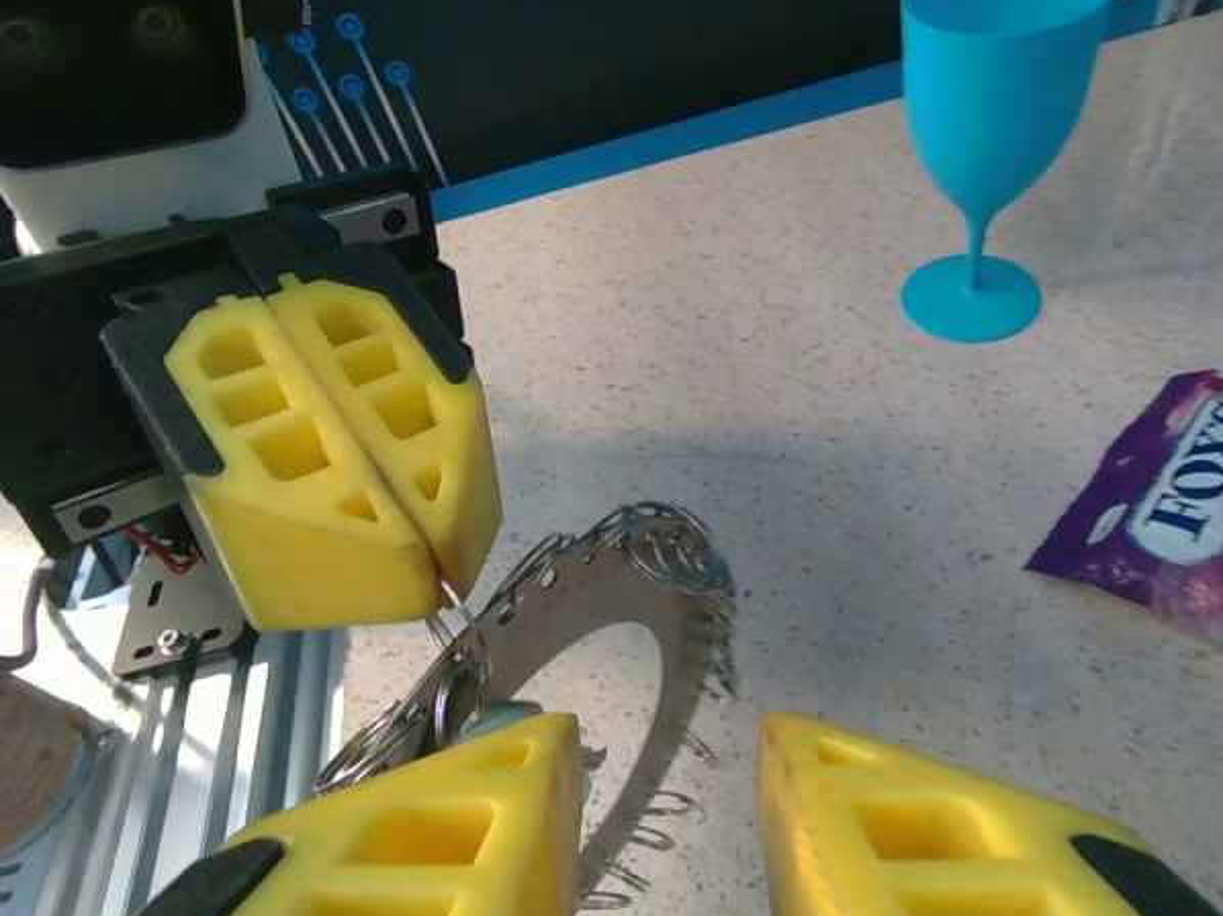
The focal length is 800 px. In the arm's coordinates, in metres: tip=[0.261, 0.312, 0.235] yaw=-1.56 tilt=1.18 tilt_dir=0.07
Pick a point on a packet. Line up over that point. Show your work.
Packet: at (1189, 526)
Spot straight below the gripper: below the image
Offset right in the image ~ 0.179 m
Offset up in the image ~ 0.150 m
Image right, in the arm's axes = (cos(yaw), sin(yaw)) = (cos(-1.56), sin(-1.56)) = (0.011, -1.000)
Image up, in the arm's axes = (-sin(yaw), cos(yaw)) = (1.000, 0.011)
Move = offset right * image right + offset up * image up = 0.179 * (0.011, -1.000) + 0.150 * (1.000, 0.011) = (0.152, -0.177) m
Target = tip + move = (0.261, 0.312) + (0.152, -0.177) = (0.413, 0.135) m
Distance to move = sqrt(0.152**2 + (-0.177)**2) = 0.233 m
Lined up already (within 0.02 m)? 0.233 >= 0.02, so no
